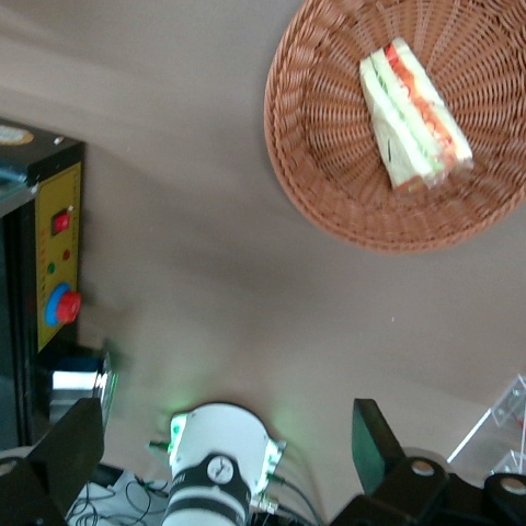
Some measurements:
What two moves in the plane perpendicular to the gripper's axis would put the TCP in line with the basket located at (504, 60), in cm? No need to be exact. -> 25cm right / 21cm up
How far forward until the jaws are level with the basket, in cm? No need to be exact. -> 29cm
